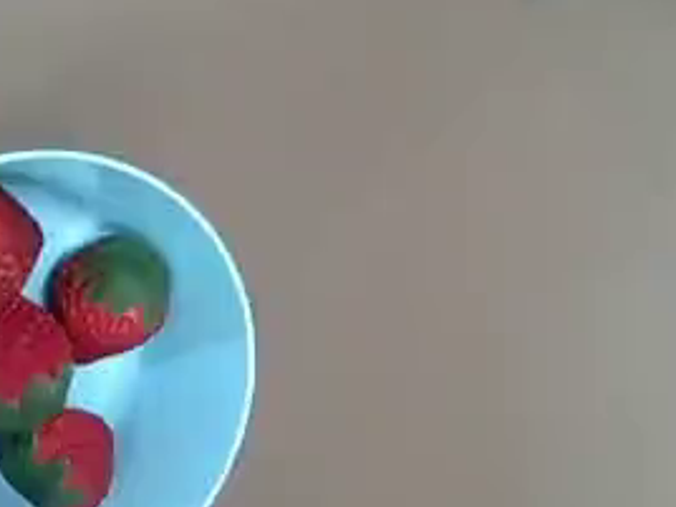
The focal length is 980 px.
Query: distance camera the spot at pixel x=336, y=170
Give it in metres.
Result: 0.326 metres
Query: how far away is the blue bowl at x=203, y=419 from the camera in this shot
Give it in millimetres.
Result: 264 millimetres
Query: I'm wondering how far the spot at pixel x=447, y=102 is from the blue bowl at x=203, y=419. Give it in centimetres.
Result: 15.1 centimetres
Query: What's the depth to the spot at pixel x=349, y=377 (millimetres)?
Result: 343 millimetres
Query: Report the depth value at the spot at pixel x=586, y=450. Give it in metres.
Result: 0.429 metres
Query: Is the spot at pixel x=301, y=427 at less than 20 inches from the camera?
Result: yes
